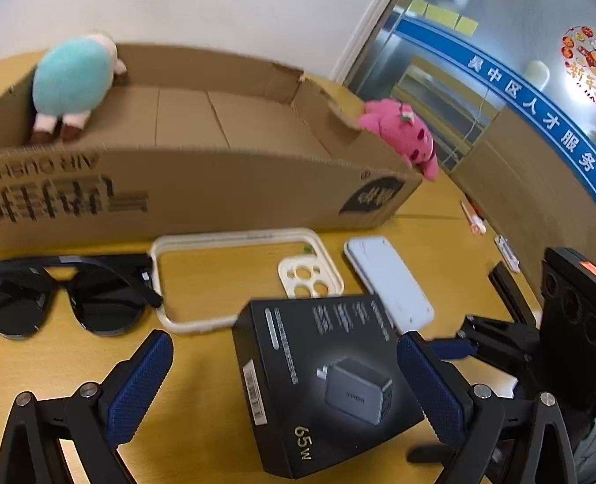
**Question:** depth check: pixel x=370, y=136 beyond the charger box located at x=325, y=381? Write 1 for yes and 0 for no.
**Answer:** 1

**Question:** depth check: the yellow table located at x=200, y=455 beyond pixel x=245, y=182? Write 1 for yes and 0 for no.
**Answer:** 0

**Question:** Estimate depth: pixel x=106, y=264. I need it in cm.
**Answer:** 13.1 centimeters

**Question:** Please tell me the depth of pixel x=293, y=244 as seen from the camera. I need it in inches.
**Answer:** 10.0 inches

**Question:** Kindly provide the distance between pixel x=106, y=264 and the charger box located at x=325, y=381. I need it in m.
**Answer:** 0.143 meters

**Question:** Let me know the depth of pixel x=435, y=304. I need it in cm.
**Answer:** 29.5 centimeters

